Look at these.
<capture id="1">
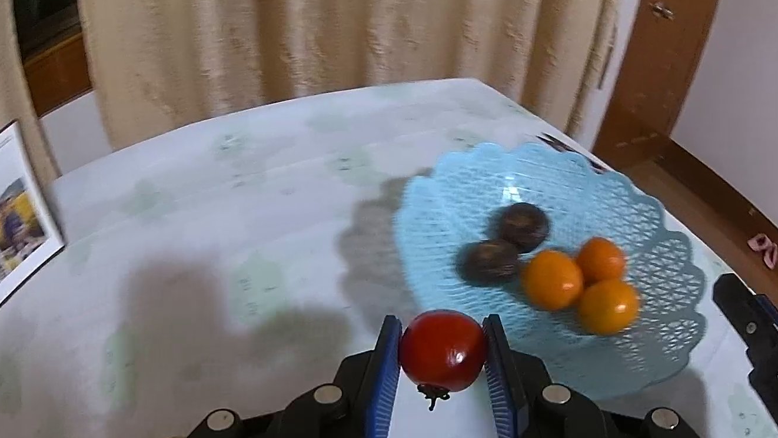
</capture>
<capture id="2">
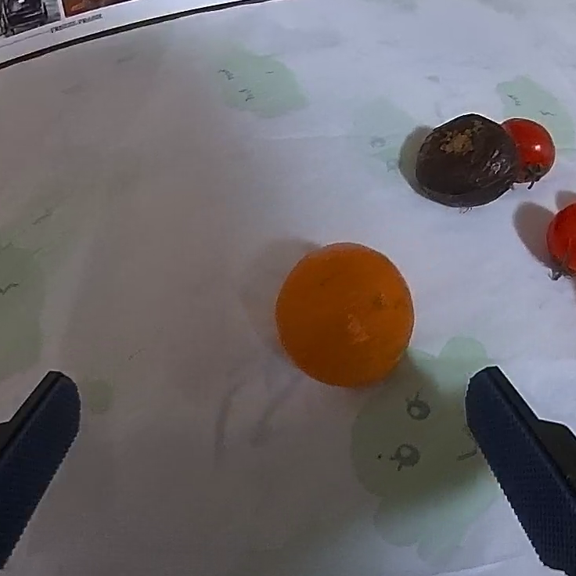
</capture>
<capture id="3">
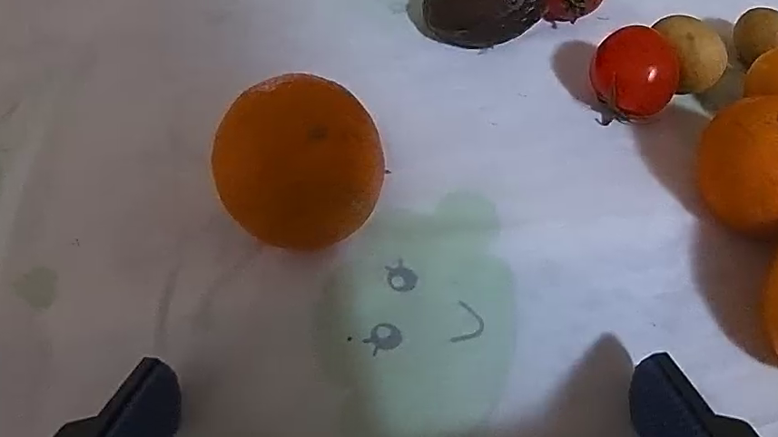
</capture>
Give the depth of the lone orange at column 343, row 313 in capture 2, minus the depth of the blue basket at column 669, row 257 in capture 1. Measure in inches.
-4.7 in
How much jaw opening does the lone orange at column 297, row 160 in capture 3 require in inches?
1.5 in
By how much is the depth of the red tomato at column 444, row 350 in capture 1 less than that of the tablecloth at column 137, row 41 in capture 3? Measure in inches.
3.0 in
